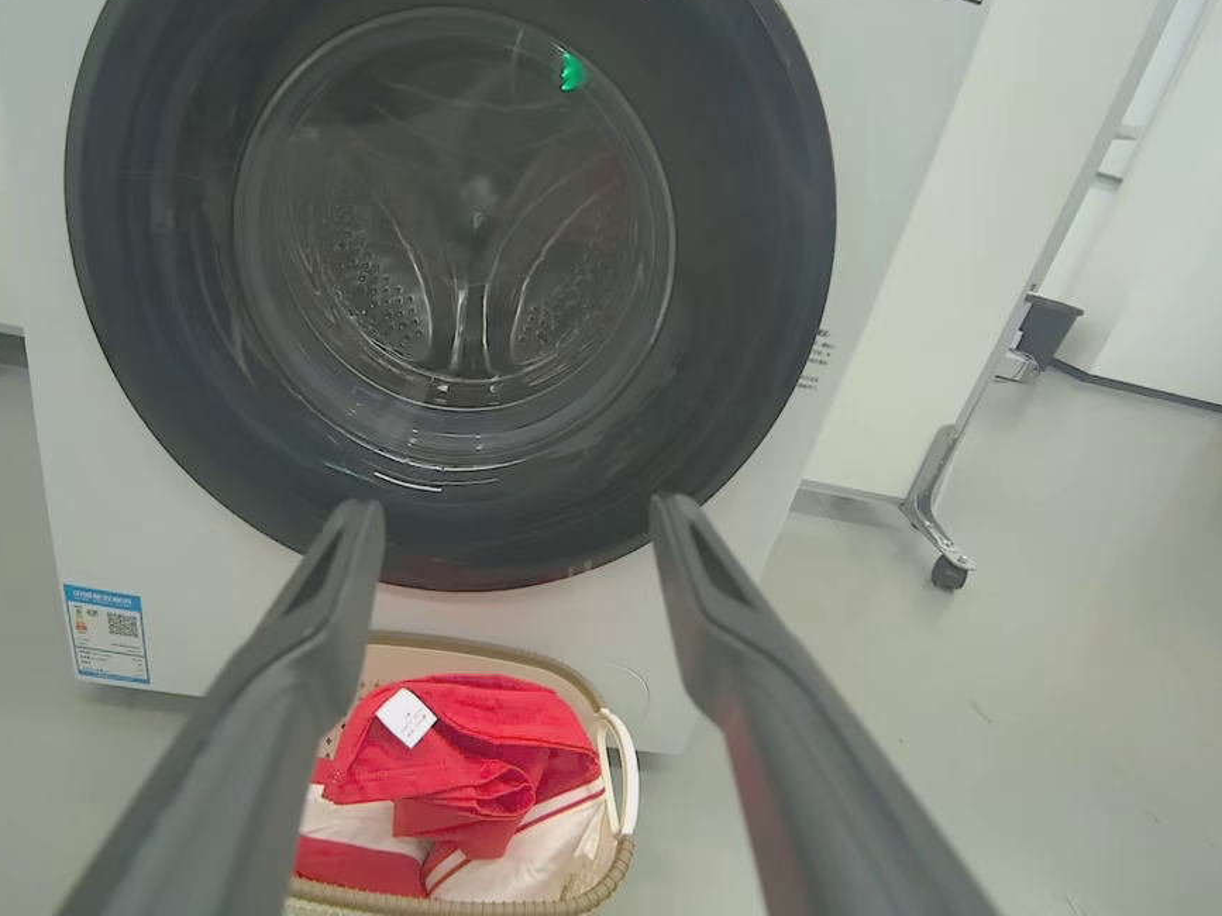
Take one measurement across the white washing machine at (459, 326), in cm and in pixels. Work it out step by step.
Physical size ≈ 61.8 cm
Opposite edges: (26, 326), (861, 326)
Size in the image = 861 − 26 = 835 px
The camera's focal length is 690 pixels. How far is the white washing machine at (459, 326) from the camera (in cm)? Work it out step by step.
Distance = focal length × physical size / size in the image = 690 × 61.8 / 835 = 51.1 cm
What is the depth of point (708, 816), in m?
0.698
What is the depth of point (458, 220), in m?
0.511
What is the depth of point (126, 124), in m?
0.426
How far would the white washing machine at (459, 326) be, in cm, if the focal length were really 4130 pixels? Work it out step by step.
Distance = focal length × physical size / size in the image = 4130 × 61.8 / 835 = 305.7 cm
